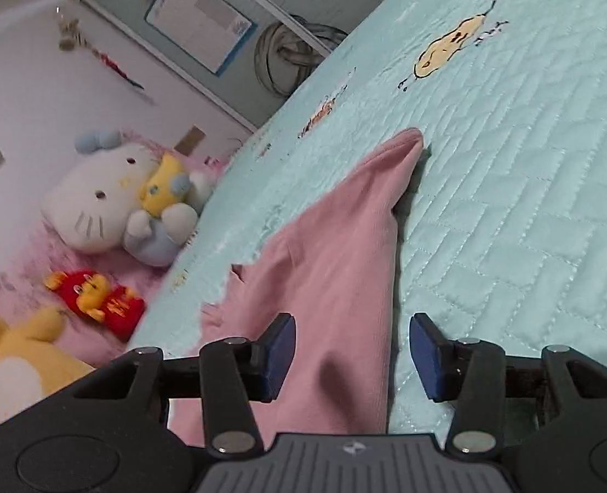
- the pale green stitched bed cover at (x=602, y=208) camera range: 11 centimeters
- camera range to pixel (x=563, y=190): 13 centimeters
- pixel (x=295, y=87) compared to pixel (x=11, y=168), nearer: pixel (x=11, y=168)
